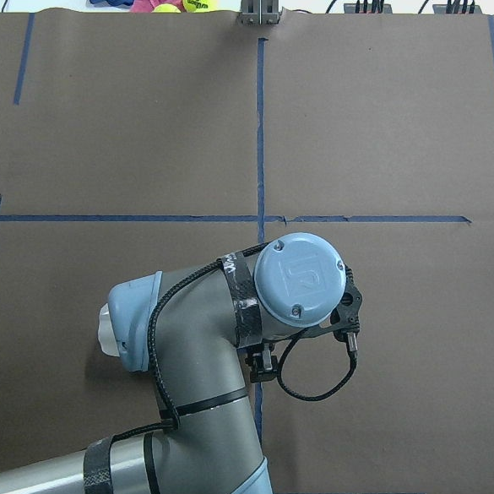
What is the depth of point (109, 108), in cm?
97.2
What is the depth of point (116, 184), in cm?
91.9
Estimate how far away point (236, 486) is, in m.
0.46
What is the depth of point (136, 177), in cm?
92.7
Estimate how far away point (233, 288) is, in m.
0.48
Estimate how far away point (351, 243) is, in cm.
88.8
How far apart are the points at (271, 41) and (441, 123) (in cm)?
32.3
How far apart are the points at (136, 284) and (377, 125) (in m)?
0.61
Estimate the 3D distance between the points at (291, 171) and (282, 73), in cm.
18.7
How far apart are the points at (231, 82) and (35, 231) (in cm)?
40.0
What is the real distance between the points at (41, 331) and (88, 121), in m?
0.35
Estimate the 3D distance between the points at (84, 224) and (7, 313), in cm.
17.1
